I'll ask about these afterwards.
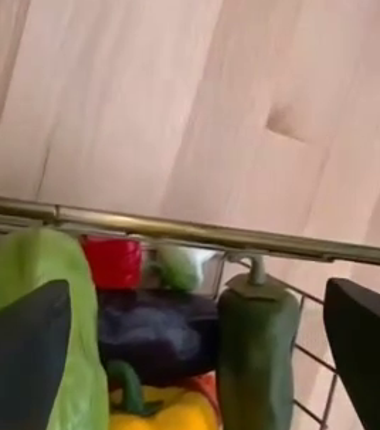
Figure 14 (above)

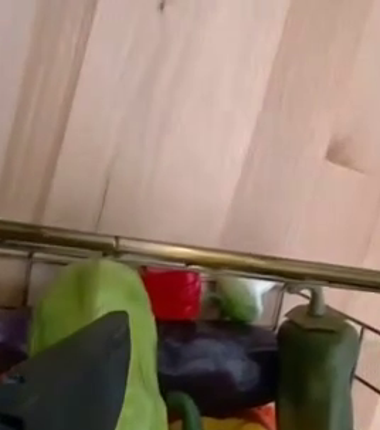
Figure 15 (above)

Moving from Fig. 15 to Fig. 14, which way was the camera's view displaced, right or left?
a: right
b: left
a
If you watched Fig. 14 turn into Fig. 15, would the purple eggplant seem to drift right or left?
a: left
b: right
b
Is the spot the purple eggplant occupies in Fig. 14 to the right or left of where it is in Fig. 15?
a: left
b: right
a
